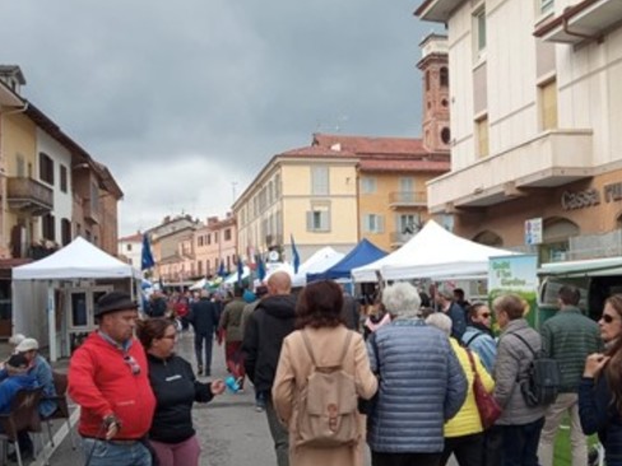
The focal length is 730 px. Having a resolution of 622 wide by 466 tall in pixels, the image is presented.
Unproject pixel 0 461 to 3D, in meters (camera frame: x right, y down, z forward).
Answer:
(-3.24, 2.39, 7.76)

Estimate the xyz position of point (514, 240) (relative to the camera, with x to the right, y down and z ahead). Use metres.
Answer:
(6.17, 0.21, 21.97)

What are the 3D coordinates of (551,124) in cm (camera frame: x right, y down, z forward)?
(657, -298, 1989)

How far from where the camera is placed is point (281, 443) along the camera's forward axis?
18.6ft

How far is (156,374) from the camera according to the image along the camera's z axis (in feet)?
15.9

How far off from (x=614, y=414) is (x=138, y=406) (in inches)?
106

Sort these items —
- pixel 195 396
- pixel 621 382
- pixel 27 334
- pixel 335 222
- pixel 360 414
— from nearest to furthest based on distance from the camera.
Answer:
pixel 621 382
pixel 360 414
pixel 195 396
pixel 27 334
pixel 335 222

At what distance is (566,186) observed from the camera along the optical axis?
19019 mm

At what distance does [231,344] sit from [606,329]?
372 inches

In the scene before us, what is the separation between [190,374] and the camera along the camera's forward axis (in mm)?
5072

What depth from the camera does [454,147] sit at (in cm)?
2574

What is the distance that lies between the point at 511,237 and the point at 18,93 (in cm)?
2464

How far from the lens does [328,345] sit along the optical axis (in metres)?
3.86

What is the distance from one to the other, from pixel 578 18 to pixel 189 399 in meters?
15.3

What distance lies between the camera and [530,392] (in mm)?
5117

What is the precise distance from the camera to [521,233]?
2144 cm

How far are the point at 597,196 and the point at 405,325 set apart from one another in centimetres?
1522

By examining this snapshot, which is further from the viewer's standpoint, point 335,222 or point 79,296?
point 335,222

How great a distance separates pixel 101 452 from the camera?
433 cm

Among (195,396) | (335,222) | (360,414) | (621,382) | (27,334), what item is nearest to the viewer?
(621,382)

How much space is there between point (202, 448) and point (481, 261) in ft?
21.5

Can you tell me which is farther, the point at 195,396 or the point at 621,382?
the point at 195,396
